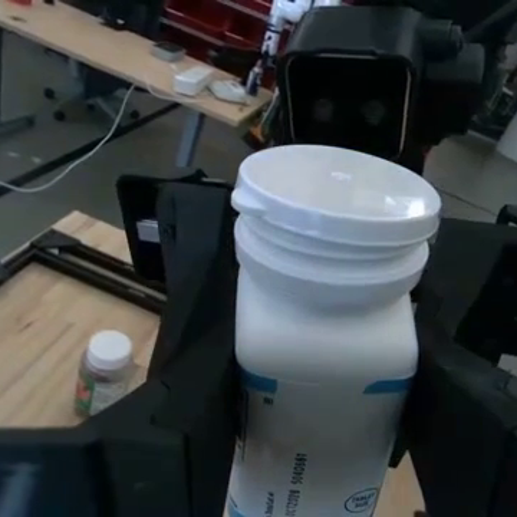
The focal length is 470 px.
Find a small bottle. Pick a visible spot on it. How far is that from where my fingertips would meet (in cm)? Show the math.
Where the fingertips would meet: at (319, 344), depth: about 11.0 cm
Small bottle: at (108, 366), depth: about 55.5 cm
Forward = object depth - fingertip depth = 55.5 - 11.0 = 44.5 cm
Right of the fingertips: about -21.0 cm
Down from the fingertips: about 10.6 cm
Total distance = sqrt(forward^2 + right^2 + down^2) = sqrt(44.5^2 + (-21.0)^2 + 10.6^2) = 50.3 cm
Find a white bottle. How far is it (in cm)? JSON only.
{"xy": [338, 221], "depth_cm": 7.9}
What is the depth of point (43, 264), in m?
0.802
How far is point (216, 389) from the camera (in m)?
0.073
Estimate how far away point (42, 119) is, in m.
3.180
